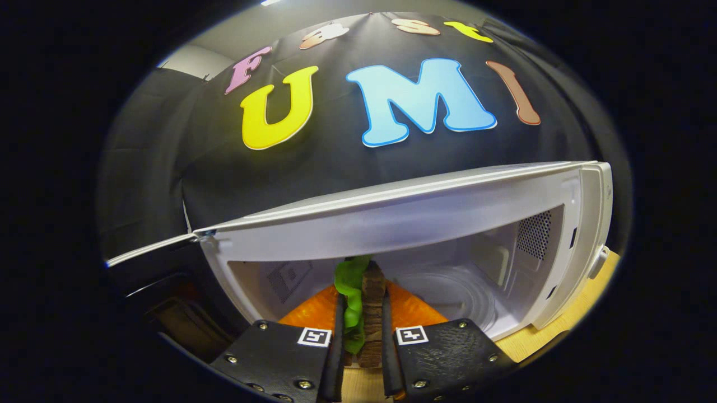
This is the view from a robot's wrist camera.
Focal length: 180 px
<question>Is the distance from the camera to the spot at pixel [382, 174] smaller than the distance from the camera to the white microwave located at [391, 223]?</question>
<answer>nope</answer>
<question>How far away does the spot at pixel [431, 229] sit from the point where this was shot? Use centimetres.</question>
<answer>The camera is 8.3 cm from the spot at pixel [431, 229].</answer>
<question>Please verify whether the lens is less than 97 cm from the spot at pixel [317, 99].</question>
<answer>yep</answer>
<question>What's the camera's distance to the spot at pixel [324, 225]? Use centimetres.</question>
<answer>It's 8.7 cm away.</answer>
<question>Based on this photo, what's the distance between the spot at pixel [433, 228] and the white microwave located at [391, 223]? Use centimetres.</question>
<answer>I get 2.1 cm.</answer>
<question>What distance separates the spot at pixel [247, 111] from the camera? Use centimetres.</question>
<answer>The depth is 45.0 cm.</answer>
